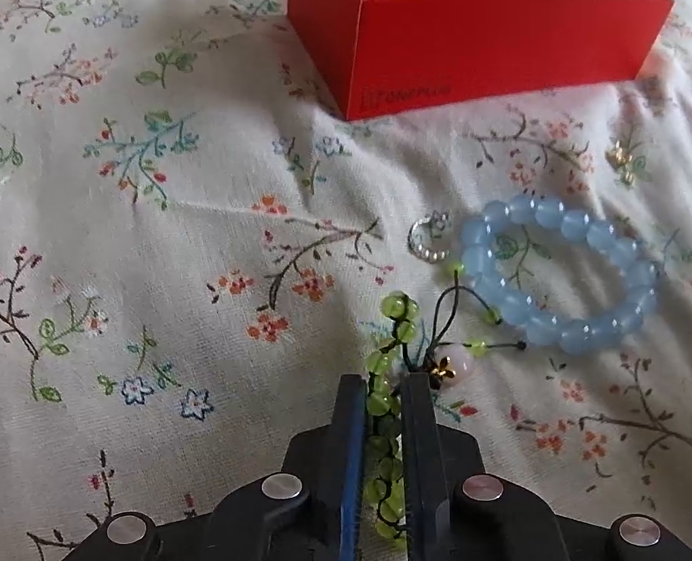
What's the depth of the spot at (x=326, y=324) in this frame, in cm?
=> The camera is 14.4 centimeters from the spot at (x=326, y=324).
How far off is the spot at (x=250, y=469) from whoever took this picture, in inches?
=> 4.8 inches, roughly.
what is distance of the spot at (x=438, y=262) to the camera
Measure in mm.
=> Close to 161 millimeters.
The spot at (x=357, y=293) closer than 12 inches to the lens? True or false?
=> True
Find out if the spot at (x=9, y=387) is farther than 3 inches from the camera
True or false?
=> True
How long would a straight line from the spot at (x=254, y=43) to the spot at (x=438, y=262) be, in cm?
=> Around 13.3 centimeters.
